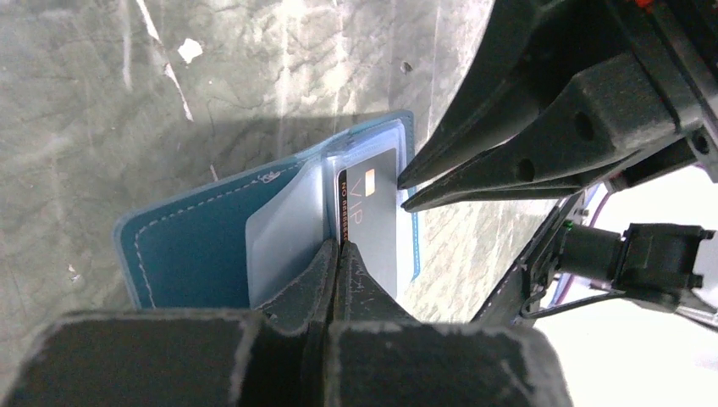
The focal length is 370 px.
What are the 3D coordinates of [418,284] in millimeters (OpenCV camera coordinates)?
(40, 52, 243)

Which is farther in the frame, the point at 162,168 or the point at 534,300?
the point at 534,300

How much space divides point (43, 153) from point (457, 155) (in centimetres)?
14.3

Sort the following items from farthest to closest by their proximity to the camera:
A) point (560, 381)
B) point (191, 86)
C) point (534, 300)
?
point (534, 300) > point (191, 86) > point (560, 381)

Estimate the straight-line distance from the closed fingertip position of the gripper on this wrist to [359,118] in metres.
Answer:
0.065

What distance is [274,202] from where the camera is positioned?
0.119 meters

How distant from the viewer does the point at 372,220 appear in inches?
6.57

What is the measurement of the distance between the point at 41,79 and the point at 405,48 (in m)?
0.153

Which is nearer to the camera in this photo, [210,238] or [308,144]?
[210,238]

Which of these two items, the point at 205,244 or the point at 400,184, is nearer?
the point at 205,244

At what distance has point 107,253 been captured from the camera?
0.357ft

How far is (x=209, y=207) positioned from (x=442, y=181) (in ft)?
0.314

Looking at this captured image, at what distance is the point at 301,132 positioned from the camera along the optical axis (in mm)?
152

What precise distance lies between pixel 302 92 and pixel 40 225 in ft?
0.316

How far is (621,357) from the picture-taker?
3.190 ft

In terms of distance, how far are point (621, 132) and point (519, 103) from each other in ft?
0.177

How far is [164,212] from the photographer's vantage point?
0.109m

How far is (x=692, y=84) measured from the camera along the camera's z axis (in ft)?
0.263

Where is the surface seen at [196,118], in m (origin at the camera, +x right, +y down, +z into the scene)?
(-0.054, -0.029, 0.120)

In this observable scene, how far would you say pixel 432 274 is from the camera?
255 mm

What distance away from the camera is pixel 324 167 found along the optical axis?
0.431ft

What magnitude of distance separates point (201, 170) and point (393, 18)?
0.120 m

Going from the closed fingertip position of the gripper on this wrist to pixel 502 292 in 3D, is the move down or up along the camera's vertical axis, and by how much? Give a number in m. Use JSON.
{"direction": "down", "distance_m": 0.069}

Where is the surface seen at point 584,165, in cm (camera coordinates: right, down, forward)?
(6.1, -1.1, 9.8)

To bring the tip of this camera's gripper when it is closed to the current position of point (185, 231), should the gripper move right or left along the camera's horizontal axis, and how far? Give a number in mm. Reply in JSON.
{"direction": "left", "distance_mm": 47}

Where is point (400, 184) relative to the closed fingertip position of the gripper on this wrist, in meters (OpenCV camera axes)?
(0.027, -0.028, 0.032)

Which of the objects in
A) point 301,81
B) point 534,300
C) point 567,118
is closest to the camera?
point 567,118
